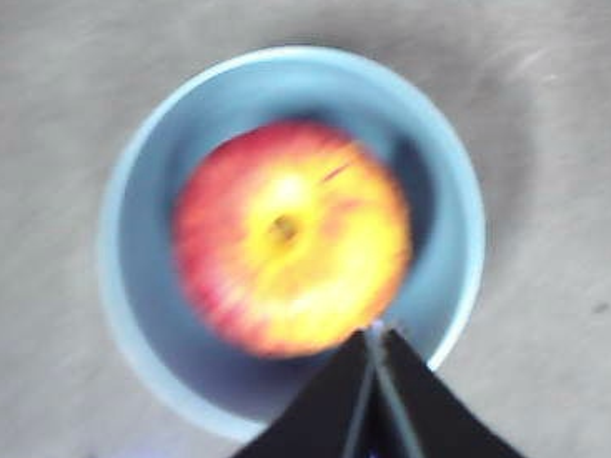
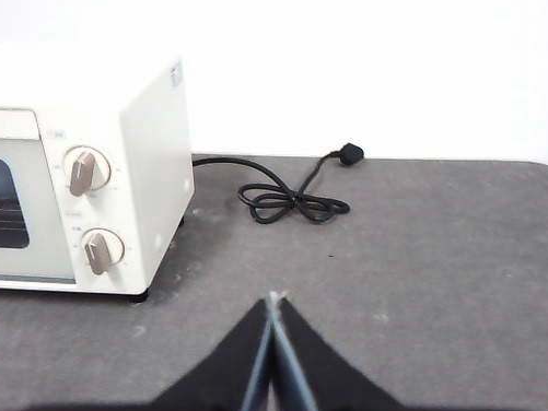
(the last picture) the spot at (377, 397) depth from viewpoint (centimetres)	8
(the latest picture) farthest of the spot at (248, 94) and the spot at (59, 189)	spot at (248, 94)
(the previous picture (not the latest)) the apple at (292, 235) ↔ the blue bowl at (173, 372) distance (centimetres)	6
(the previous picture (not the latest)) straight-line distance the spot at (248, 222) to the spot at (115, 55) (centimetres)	12
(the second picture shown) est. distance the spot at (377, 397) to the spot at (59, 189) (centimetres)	37
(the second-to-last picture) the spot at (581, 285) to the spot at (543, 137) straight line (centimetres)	6
